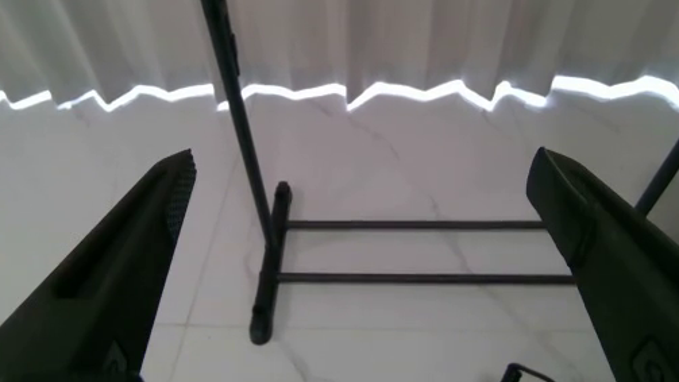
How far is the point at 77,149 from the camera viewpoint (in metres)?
1.252

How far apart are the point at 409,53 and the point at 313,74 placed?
11.88 inches

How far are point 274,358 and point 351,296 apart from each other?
0.191 metres

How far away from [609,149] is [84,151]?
1473 millimetres

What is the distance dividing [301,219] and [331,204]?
8.4 cm

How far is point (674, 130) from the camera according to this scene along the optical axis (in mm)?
1228

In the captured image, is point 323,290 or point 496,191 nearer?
point 323,290

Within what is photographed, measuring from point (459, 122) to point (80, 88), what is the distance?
48.16 inches

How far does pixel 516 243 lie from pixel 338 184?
0.439m

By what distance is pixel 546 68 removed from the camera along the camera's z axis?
127.2 centimetres

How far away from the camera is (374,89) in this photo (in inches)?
54.10

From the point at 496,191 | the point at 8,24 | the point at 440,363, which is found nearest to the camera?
the point at 440,363

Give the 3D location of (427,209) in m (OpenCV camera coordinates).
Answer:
(0.209, 0.043, 1.047)

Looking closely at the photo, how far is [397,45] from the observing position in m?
1.288

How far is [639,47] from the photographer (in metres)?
1.266

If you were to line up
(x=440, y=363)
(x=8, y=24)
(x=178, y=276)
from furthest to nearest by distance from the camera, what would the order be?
1. (x=8, y=24)
2. (x=178, y=276)
3. (x=440, y=363)

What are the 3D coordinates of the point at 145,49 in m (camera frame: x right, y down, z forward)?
(-0.607, -0.444, 1.324)

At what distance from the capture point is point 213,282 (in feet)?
3.040

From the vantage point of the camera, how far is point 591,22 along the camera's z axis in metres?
1.219

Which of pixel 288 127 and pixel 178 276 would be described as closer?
pixel 178 276

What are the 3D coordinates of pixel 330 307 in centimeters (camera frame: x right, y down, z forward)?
(-1.8, 22.9, 87.6)

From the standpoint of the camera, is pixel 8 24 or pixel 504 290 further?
pixel 8 24

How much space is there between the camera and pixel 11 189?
114.7 cm
